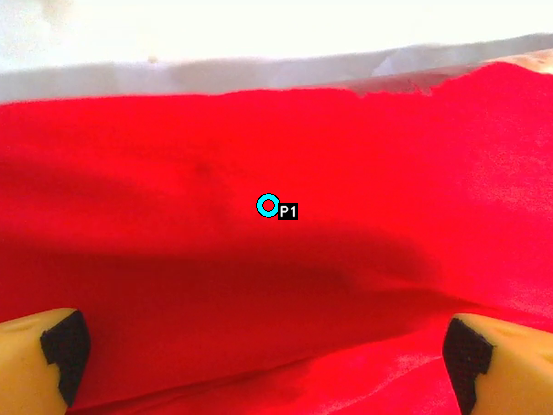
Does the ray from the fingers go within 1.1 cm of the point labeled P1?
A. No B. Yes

A.

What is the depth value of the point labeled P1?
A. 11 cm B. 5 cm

A.

